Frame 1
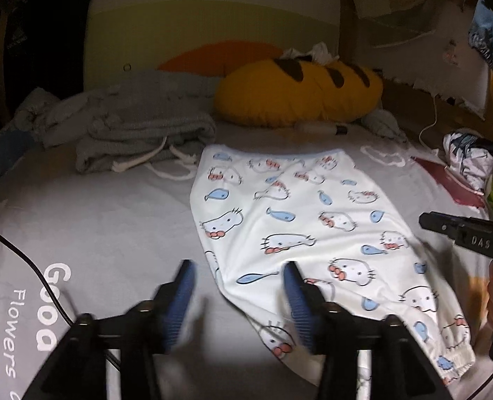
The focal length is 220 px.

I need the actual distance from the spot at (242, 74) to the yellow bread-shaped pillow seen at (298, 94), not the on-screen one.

0.155 meters

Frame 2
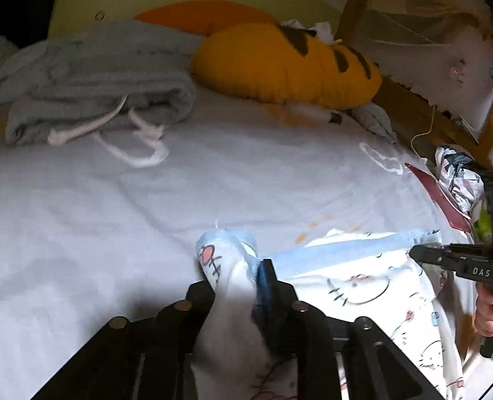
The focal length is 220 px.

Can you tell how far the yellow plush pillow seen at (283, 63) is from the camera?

It's roughly 0.384 meters from the lens.

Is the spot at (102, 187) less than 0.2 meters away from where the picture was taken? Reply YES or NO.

YES

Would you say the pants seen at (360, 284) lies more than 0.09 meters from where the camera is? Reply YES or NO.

YES

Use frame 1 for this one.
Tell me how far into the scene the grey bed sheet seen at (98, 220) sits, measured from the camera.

0.217 meters or so.

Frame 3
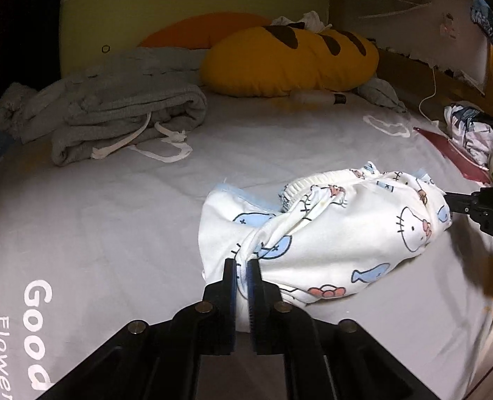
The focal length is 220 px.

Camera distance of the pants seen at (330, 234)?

About 0.113 meters from the camera.

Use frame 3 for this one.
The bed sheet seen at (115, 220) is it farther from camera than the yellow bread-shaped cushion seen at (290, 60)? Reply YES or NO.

NO

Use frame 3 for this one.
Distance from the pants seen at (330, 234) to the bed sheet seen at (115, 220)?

0.180 meters or so.

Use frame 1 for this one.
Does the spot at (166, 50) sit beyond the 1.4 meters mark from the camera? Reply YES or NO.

NO

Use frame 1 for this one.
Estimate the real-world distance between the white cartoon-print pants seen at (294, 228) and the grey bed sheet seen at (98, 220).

Estimated: 0.231 meters.

